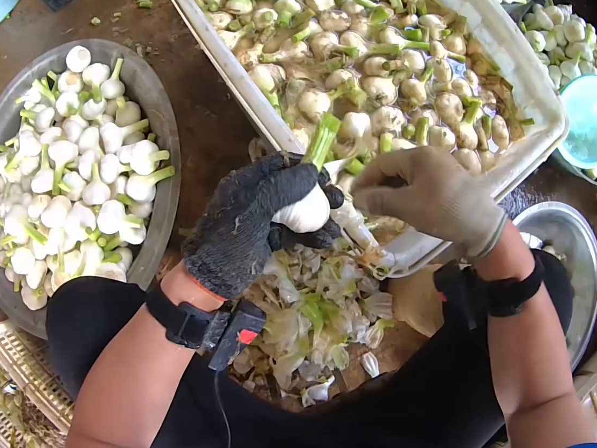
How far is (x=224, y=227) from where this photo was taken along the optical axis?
233mm

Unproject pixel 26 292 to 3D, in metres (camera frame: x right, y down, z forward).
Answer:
(-0.622, 0.148, 0.550)

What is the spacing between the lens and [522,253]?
0.23m

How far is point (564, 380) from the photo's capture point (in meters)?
0.21

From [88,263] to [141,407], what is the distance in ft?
1.36

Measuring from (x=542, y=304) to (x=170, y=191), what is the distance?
22.70 inches

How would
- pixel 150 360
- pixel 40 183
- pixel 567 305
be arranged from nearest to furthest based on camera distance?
pixel 150 360 < pixel 567 305 < pixel 40 183

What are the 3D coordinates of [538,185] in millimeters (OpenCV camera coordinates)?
(743, -130, 822)

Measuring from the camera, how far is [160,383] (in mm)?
246

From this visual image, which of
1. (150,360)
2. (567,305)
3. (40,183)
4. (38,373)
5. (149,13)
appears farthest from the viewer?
(149,13)

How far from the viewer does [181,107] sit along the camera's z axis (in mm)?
746

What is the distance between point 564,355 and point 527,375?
1.82 inches

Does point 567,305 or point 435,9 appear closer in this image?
point 567,305

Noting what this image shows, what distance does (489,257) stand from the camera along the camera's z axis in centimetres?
23.8

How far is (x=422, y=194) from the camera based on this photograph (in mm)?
259

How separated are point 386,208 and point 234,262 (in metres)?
0.14

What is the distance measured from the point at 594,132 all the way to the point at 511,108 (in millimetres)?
348

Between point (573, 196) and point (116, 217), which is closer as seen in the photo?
point (116, 217)

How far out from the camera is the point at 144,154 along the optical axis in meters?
0.52

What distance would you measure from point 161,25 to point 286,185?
0.85m

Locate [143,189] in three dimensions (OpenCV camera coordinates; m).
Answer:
(-0.284, -0.066, 0.558)

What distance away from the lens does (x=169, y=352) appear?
0.24m

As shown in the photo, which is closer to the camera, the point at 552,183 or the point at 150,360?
the point at 150,360
